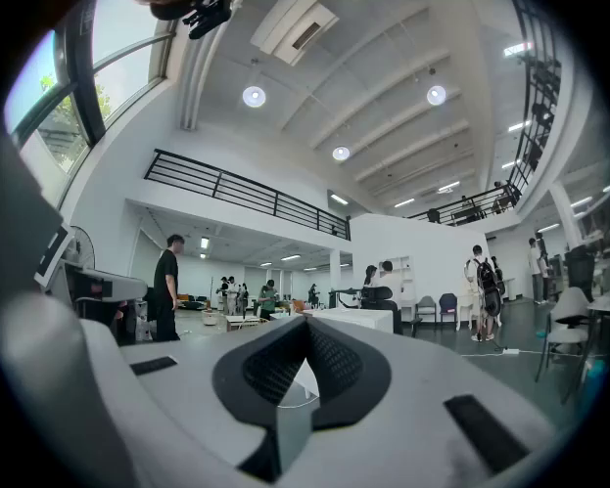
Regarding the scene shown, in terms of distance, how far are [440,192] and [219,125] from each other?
398.26 inches

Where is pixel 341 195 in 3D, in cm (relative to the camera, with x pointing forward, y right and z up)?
(628.7, 160.7, 217.7)

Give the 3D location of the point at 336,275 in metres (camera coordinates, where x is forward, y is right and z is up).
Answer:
(4.592, 0.994, -0.998)

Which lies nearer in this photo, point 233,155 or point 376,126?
point 233,155

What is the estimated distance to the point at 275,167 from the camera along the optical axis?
168.76 inches

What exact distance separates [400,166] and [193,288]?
11502mm

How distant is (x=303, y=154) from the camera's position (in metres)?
5.017

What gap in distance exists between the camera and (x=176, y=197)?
232.5 centimetres

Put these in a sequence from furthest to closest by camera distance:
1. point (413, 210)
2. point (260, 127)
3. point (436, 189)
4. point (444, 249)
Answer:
point (413, 210) → point (436, 189) → point (260, 127) → point (444, 249)

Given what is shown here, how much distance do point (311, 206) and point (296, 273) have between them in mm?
5174

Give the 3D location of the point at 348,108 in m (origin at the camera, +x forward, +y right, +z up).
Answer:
(3.683, 1.393, 4.427)

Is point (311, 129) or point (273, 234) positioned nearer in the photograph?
point (273, 234)

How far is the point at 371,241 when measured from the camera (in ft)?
15.503

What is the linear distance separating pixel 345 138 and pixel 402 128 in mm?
2250

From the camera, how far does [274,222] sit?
3.649 m

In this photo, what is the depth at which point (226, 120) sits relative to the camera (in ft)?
11.021

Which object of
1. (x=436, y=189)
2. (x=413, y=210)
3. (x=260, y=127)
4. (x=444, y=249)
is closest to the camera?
(x=444, y=249)

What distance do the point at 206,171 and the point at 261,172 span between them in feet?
5.092

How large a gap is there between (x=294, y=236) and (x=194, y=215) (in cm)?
240.3

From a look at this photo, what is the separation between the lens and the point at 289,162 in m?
4.634

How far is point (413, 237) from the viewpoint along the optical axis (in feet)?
12.023

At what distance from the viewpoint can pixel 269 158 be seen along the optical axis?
165.05 inches
